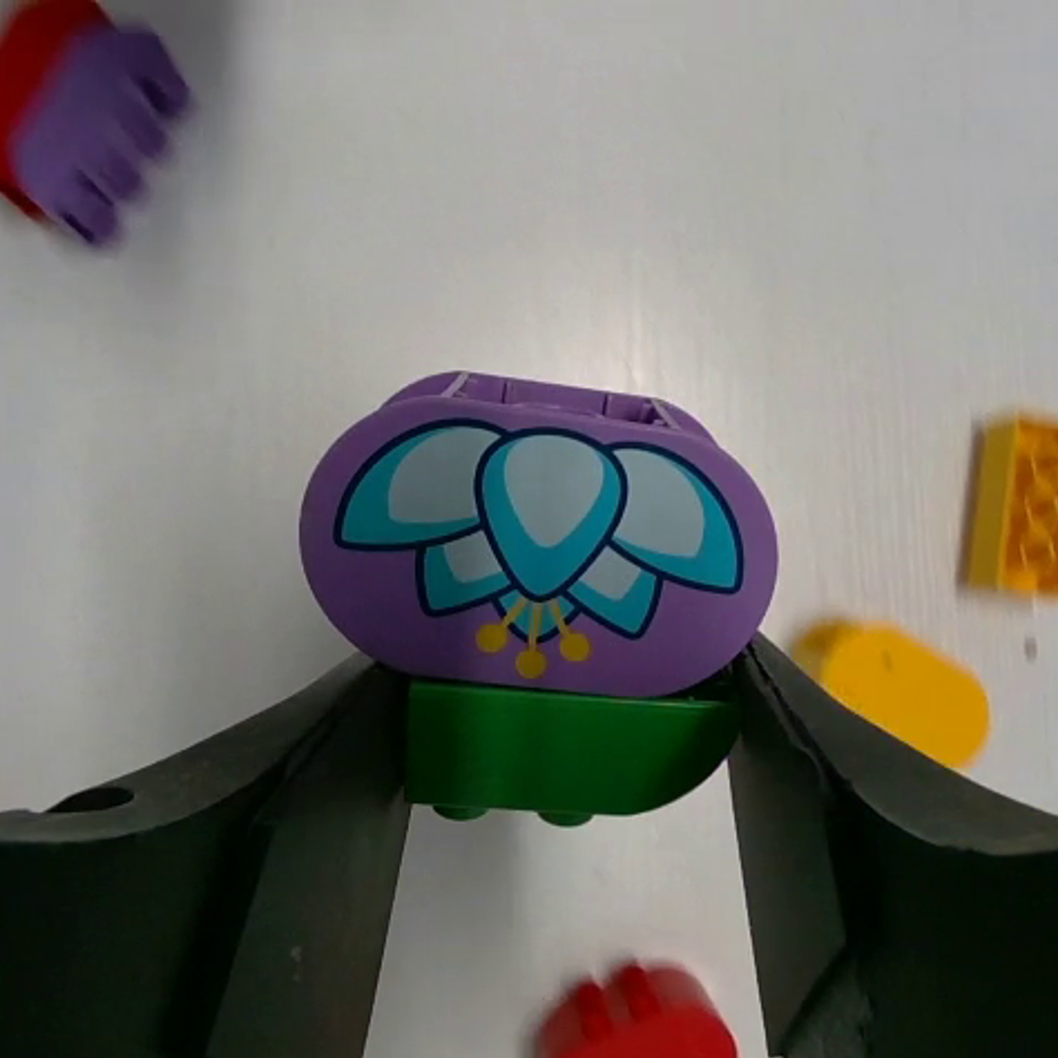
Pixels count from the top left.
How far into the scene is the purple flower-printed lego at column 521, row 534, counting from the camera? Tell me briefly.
It's about 11.3 centimeters away.

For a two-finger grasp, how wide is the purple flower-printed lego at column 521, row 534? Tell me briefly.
I'd estimate 6.2 centimeters.

